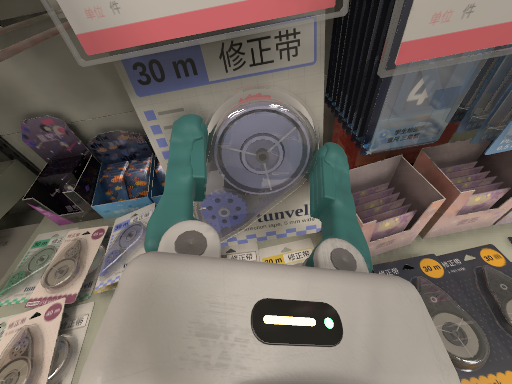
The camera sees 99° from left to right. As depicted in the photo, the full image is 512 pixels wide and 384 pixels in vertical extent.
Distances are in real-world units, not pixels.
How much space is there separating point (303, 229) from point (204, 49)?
0.13 metres

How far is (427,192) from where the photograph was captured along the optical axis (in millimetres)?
295

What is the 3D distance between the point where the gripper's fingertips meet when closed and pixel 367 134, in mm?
211

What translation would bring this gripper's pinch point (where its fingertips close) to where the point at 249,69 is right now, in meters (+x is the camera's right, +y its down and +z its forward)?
(-0.006, -0.033, -0.018)

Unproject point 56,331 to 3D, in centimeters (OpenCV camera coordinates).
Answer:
(-29.6, 20.7, 32.5)

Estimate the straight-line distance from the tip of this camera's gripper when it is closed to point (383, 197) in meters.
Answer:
0.28

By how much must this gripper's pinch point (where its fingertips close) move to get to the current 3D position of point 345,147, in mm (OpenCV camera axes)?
(183, -68, 335)

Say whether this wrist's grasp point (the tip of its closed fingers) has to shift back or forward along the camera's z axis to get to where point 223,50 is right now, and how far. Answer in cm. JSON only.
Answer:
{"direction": "back", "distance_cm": 2.3}

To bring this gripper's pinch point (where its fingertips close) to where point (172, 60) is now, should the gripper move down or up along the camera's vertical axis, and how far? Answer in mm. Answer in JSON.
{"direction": "up", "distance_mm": 35}

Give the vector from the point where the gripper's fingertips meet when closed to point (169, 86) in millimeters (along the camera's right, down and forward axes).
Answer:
(-45, -26, -16)

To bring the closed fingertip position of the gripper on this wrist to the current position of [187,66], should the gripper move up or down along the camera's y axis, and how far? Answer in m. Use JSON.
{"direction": "up", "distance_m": 0.033}

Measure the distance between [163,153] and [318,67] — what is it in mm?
92

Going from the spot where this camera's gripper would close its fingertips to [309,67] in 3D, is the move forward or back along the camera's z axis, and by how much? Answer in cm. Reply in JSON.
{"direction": "back", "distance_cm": 1.7}

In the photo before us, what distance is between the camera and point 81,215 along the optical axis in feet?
1.57

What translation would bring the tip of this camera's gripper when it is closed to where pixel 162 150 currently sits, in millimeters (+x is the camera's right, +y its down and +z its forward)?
(-56, 1, 2)

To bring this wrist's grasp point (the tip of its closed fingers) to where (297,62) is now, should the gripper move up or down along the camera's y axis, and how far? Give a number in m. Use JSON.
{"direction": "up", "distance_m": 0.036}

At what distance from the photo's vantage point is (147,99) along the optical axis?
0.353 ft

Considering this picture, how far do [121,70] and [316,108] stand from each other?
0.311 ft

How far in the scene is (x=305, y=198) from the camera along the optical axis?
14.8cm

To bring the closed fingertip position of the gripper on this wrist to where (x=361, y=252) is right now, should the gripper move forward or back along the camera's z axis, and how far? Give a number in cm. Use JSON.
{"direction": "back", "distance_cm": 4.1}
